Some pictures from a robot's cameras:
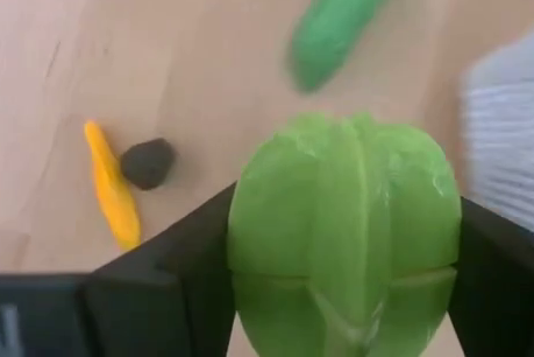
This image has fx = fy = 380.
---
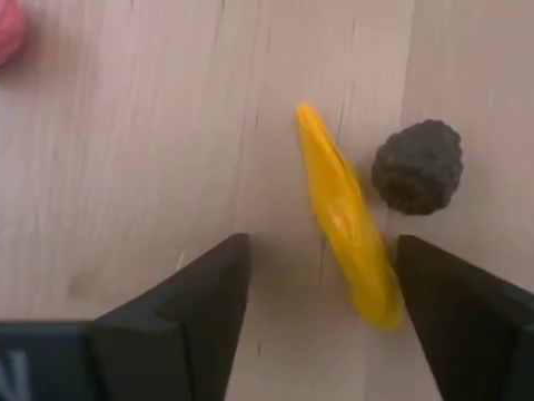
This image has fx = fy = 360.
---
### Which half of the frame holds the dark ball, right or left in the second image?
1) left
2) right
2

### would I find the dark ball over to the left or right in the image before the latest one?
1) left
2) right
1

